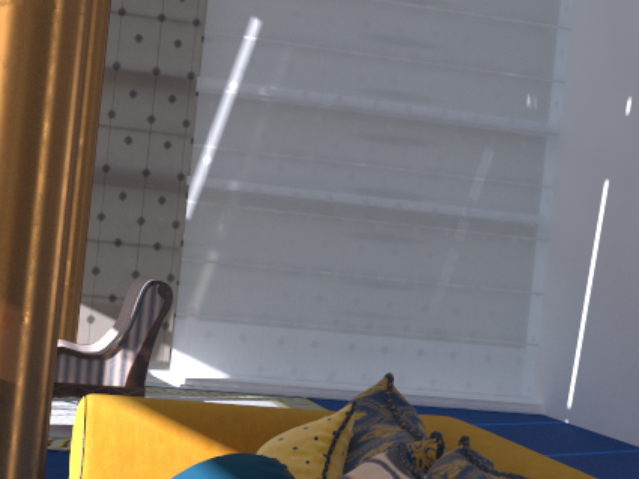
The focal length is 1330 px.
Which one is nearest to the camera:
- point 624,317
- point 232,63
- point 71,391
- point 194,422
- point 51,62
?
point 194,422

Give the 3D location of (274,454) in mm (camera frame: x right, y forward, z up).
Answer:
(-95, 2800, -452)

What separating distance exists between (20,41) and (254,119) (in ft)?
21.5

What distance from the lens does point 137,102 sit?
11.7 metres

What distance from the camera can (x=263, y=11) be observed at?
11841 mm

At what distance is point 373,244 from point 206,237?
5.03 ft

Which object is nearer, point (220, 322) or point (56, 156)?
point (56, 156)

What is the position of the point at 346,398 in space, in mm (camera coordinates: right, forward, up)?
(239, 11750, -1406)

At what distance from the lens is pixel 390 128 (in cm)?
1214

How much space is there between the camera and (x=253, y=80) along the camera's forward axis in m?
11.8

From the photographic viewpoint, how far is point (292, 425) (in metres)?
3.30

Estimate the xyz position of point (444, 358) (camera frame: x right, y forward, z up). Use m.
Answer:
(1.15, 12.30, -1.10)

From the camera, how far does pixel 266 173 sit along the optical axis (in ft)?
38.9

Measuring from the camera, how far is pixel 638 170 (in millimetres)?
10974

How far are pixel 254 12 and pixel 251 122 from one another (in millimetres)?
970

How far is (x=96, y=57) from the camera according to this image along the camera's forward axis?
9.93 m

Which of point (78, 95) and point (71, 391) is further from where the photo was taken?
point (71, 391)

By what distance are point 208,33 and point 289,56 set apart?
75cm

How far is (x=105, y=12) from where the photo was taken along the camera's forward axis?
998cm

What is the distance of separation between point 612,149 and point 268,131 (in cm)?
301

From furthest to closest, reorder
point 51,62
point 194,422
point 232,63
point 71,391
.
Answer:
point 232,63 → point 71,391 → point 51,62 → point 194,422

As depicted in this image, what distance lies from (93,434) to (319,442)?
636 millimetres
